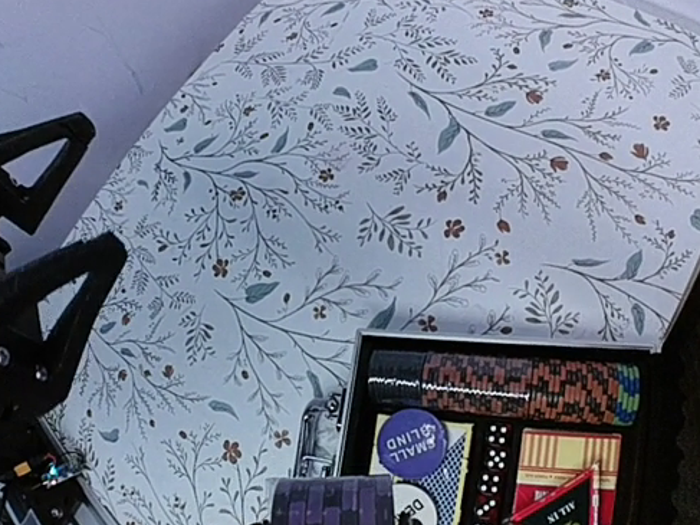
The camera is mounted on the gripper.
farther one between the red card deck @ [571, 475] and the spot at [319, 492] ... The red card deck @ [571, 475].
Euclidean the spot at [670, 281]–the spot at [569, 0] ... 31 centimeters.
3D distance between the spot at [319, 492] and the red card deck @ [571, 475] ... 24 centimeters.
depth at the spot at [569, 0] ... 43 centimeters.
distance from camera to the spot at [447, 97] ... 43 centimeters.
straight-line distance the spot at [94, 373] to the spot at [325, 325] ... 25 centimeters.
